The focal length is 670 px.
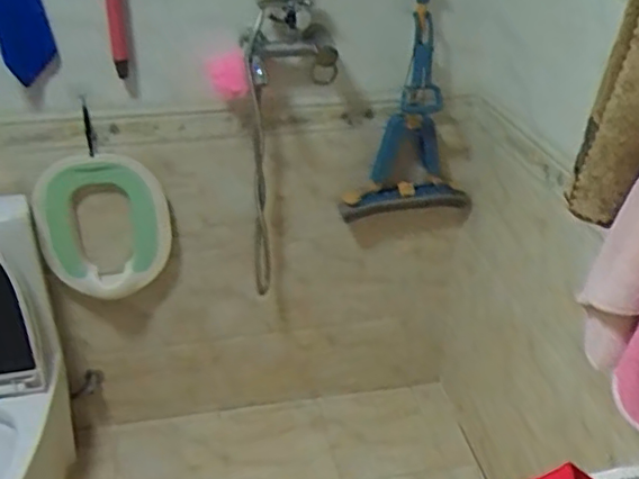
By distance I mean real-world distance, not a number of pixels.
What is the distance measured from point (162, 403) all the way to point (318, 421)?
1.553 feet

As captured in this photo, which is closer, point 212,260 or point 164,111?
point 164,111

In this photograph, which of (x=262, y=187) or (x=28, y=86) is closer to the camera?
(x=28, y=86)

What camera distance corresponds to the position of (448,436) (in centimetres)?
203.7

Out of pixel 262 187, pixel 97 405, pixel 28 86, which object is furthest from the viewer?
pixel 97 405

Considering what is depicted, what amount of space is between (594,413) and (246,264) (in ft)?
2.87

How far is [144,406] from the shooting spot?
2.02 metres

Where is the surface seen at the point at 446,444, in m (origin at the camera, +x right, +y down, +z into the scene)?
(0.388, 0.629, 2.041)

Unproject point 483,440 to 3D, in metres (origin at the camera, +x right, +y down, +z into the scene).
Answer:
(0.446, 0.547, 1.816)

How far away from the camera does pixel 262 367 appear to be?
6.310 ft

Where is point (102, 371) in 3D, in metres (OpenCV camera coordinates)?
(-0.587, 0.358, 1.807)

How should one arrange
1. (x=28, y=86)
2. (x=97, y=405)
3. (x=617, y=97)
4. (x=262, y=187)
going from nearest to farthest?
(x=617, y=97) → (x=28, y=86) → (x=262, y=187) → (x=97, y=405)

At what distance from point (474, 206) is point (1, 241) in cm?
116.9

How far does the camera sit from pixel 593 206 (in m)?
0.93

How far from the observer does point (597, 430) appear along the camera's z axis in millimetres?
1416

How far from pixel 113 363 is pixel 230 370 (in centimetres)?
32.8

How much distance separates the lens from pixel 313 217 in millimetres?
1697

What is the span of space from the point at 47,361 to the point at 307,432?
0.84m

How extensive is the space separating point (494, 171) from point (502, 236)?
16.9 centimetres

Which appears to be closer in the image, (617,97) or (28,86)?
(617,97)

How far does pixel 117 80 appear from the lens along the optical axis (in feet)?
4.65

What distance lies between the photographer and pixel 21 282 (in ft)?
4.71

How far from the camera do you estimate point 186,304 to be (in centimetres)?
178.5
